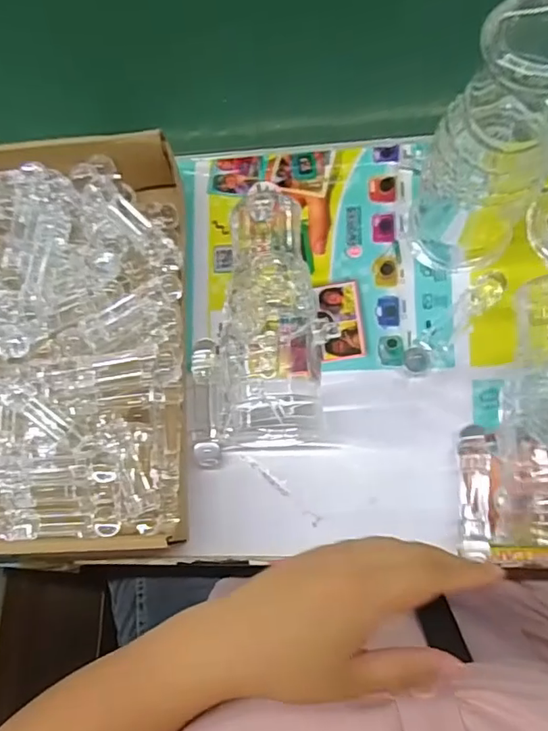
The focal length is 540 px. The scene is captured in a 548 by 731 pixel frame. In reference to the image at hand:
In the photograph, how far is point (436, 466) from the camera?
0.40 meters

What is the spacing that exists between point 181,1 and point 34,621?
0.82 m

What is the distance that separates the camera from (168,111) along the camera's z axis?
0.92 m

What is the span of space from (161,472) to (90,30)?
0.75 meters

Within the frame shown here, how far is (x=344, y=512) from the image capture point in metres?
0.40

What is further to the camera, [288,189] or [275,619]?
[288,189]

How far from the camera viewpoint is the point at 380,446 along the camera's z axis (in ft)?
1.35

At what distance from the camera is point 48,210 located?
0.42 m

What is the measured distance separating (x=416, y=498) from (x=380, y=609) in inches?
6.34

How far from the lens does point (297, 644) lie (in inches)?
9.44

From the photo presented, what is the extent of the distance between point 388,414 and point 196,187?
244 mm

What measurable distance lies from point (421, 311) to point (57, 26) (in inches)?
28.72

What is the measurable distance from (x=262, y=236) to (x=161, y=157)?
0.10 metres

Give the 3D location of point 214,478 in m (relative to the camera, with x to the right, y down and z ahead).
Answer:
(-0.047, 0.091, 0.407)

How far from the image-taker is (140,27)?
0.86 metres

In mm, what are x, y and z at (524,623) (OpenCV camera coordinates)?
(219, 227, 446)

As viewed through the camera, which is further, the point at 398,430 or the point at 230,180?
the point at 230,180

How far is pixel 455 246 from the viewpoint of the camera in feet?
1.46

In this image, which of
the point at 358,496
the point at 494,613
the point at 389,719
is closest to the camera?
the point at 389,719

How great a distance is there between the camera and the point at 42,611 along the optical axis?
55.8 cm

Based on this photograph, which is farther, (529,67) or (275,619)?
(529,67)

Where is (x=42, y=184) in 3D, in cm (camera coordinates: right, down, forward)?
(-17.1, -12.7, 42.0)

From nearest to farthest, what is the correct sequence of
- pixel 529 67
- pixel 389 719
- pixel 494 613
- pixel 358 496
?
1. pixel 389 719
2. pixel 529 67
3. pixel 358 496
4. pixel 494 613
